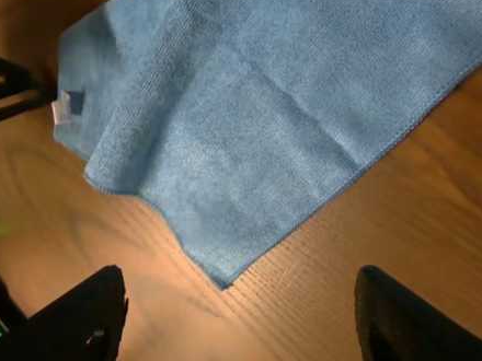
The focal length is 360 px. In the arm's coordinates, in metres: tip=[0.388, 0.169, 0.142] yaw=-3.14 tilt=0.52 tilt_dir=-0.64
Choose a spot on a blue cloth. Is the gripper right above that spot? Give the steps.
Blue cloth: at (256, 72)
Spot straight below the gripper: (333, 189)
Error right in the image ≈ -0.054 m
Error up in the image ≈ 0.077 m
Image right, in the arm's axes = (cos(yaw), sin(yaw)) = (cos(-3.14), sin(-3.14)) = (-1.000, -0.002)
Image up, in the arm's axes = (-sin(yaw), cos(yaw)) = (0.002, -1.000)
Move = error right * image right + error up * image up = -0.054 * (-1.000, -0.002) + 0.077 * (0.002, -1.000) = (0.054, -0.077) m
New position = tip + move = (0.388, 0.169) + (0.054, -0.077) = (0.442, 0.092) m
Length of the move = sqrt(0.054^2 + (-0.077)^2) = 0.094 m
Lined up (within 0.02 m)? 0.094 >= 0.02, so no
